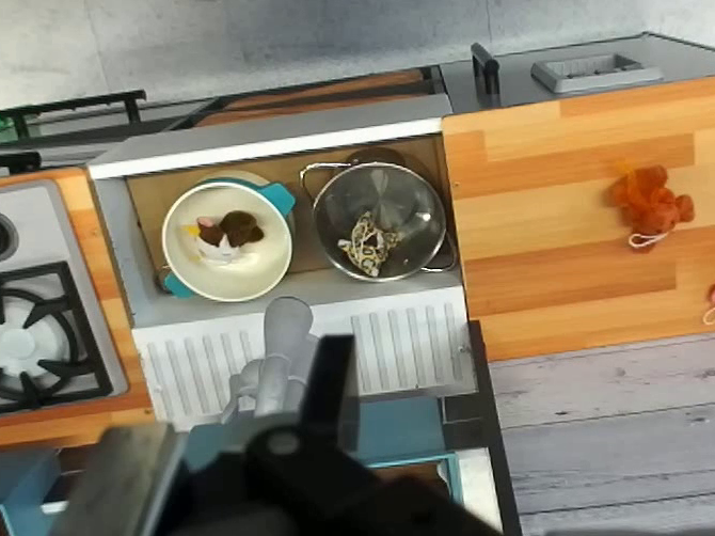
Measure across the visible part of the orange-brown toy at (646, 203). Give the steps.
Real size ~ 6.4 cm
Endpoints: (626, 173), (668, 234)
Size in the image = sqrt((668 - 626)**2 + (234 - 173)**2) = 74 px
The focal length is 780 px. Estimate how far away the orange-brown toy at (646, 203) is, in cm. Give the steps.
Distance from the camera = focal length * real size / size in the image = 780 * 6.4 / 74 = 67.5 cm
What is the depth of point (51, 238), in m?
0.714
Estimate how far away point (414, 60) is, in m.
1.243
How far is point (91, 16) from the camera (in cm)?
122.2
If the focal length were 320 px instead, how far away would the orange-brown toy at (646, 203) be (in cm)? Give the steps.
Distance from the camera = focal length * real size / size in the image = 320 * 6.4 / 74 = 27.7 cm
